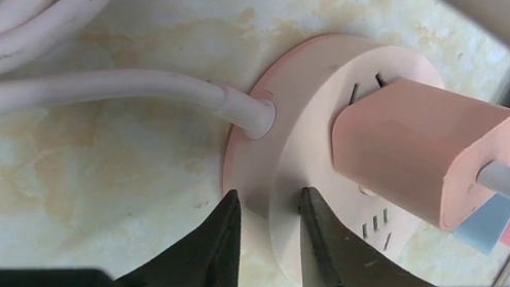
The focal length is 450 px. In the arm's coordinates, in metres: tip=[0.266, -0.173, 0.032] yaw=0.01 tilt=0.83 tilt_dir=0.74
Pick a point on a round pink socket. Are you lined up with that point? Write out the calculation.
Round pink socket: at (291, 151)
Where the gripper would land, going straight down: (271, 198)
Error right in the image ≈ 0.002 m
Error up in the image ≈ 0.019 m
Image right, in the arm's axes = (cos(yaw), sin(yaw)) = (cos(0.01), sin(0.01)) = (1.000, 0.010)
Image up, in the arm's axes = (-sin(yaw), cos(yaw)) = (-0.010, 1.000)
Move = error right × image right + error up × image up = 0.002 × (1.000, 0.010) + 0.019 × (-0.010, 1.000) = (0.002, 0.019) m
Goal = tip + move = (0.266, -0.173) + (0.002, 0.019) = (0.268, -0.154) m
Distance to move = √(0.002² + 0.019²) = 0.019 m
Lined up (within 0.02 m)? 0.019 < 0.02, so yes
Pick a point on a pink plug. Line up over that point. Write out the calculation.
Pink plug: at (425, 146)
Where the gripper would land, going straight down: (271, 198)
Error right in the image ≈ 0.018 m
Error up in the image ≈ 0.027 m
Image right, in the arm's axes = (cos(yaw), sin(yaw)) = (cos(0.01), sin(0.01)) = (1.000, 0.010)
Image up, in the arm's axes = (-sin(yaw), cos(yaw)) = (-0.010, 1.000)
Move = error right × image right + error up × image up = 0.018 × (1.000, 0.010) + 0.027 × (-0.010, 1.000) = (0.018, 0.027) m
Goal = tip + move = (0.266, -0.173) + (0.018, 0.027) = (0.284, -0.146) m
Distance to move = √(0.018² + 0.027²) = 0.032 m
Already lined up (within 0.02 m)? 0.032 ≥ 0.02, so no
